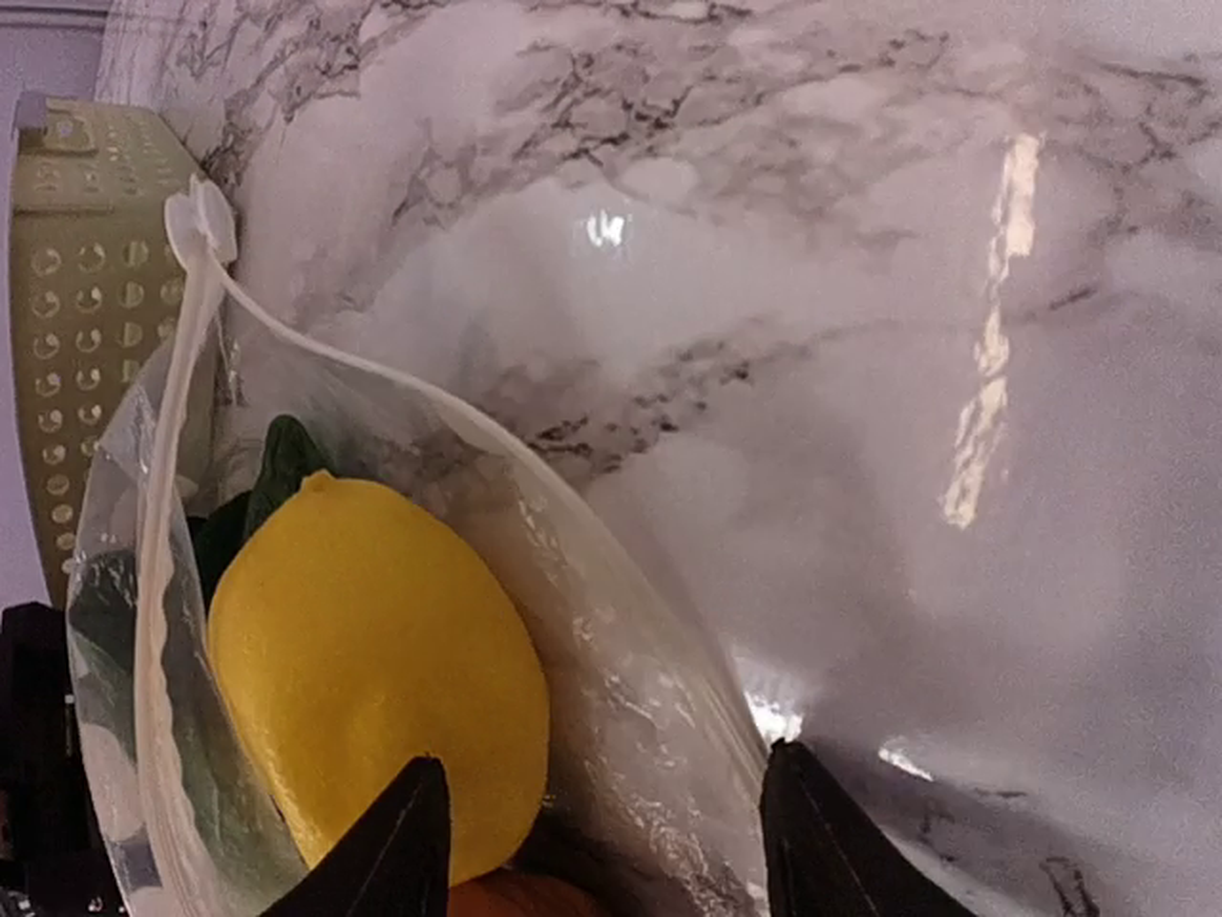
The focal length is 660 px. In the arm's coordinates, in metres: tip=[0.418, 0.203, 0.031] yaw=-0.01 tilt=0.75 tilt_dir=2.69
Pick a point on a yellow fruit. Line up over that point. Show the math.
Yellow fruit: at (371, 648)
Going straight down, the gripper lands at: (678, 729)
Offset right in the picture ≈ -0.037 m
Offset up in the picture ≈ 0.018 m
Picture right, in the arm's axes = (cos(yaw), sin(yaw)) = (cos(-0.01), sin(-0.01)) = (1.000, -0.010)
Picture up, in the arm's axes = (-sin(yaw), cos(yaw)) = (0.010, 1.000)
Move = offset right · picture right + offset up · picture up = -0.037 · (1.000, -0.010) + 0.018 · (0.010, 1.000) = (-0.037, 0.018) m
New position = tip + move = (0.418, 0.203) + (-0.037, 0.018) = (0.381, 0.221) m
Distance to move = √((-0.037)² + 0.018²) = 0.041 m
Lined up before moving (within 0.02 m)? 0.041 ≥ 0.02, so no
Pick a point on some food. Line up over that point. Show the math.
Food: at (503, 893)
Going straight down, the gripper lands at: (678, 729)
Offset right in the picture ≈ -0.024 m
Offset up in the picture ≈ -0.039 m
Picture right, in the arm's axes = (cos(yaw), sin(yaw)) = (cos(-0.01), sin(-0.01)) = (1.000, -0.010)
Picture up, in the arm's axes = (-sin(yaw), cos(yaw)) = (0.010, 1.000)
Move = offset right · picture right + offset up · picture up = -0.024 · (1.000, -0.010) + (-0.039) · (0.010, 1.000) = (-0.024, -0.039) m
New position = tip + move = (0.418, 0.203) + (-0.024, -0.039) = (0.394, 0.164) m
Distance to move = √((-0.024)² + (-0.039)²) = 0.046 m
Lined up before moving (within 0.02 m)? 0.046 ≥ 0.02, so no
